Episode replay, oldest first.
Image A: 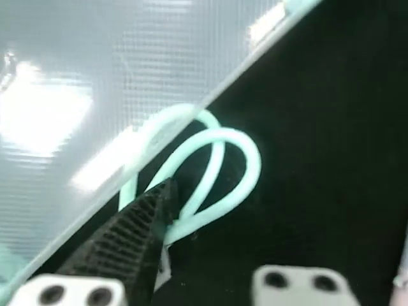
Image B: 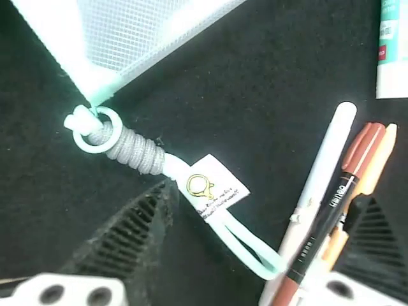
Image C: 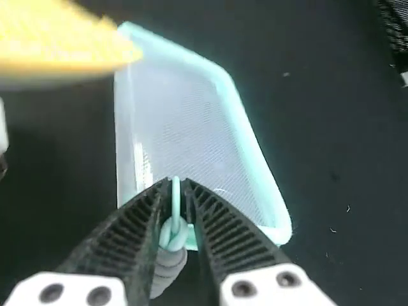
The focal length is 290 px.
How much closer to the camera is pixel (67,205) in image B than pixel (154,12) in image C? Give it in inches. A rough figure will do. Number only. 6
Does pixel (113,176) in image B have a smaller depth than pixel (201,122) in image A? nope
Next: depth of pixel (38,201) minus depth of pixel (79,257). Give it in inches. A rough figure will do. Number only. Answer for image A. 2
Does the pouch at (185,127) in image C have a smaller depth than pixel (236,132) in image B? nope
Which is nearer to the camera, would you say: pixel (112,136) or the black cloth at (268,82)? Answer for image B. pixel (112,136)
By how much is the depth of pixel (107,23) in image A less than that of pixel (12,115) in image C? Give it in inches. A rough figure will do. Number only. 5
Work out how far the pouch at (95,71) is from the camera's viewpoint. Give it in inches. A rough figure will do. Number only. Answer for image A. 5
